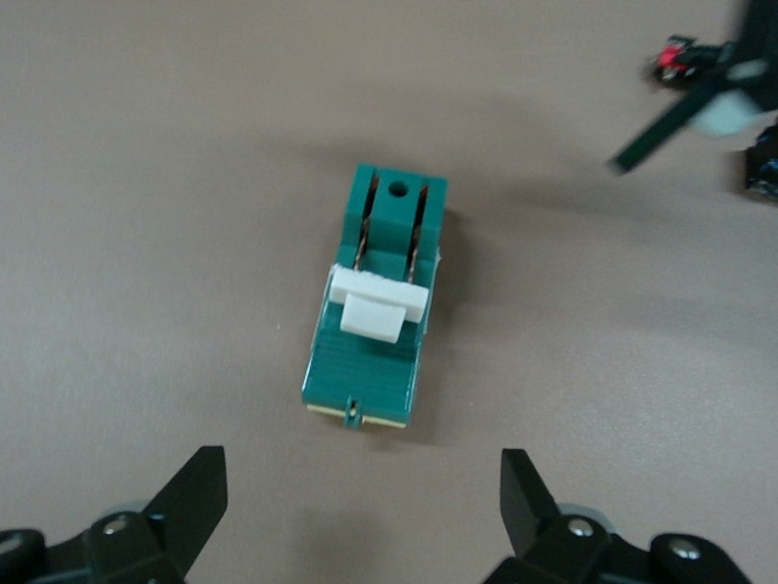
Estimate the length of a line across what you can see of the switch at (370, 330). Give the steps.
Physical size: about 10.8 cm
Edge pixels: (352, 427), (400, 171)
Size in the image = sqrt((400 - 352)^2 + (427 - 171)^2) = 260 px
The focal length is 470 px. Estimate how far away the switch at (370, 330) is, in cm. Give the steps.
Distance = focal length * physical size / size in the image = 470 * 10.8 / 260 = 19.5 cm
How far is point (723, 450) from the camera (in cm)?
20.9
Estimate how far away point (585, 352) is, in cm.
22.5
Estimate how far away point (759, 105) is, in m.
0.171
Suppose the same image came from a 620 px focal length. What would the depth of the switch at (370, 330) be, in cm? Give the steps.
Distance = focal length * physical size / size in the image = 620 * 10.8 / 260 = 25.8 cm
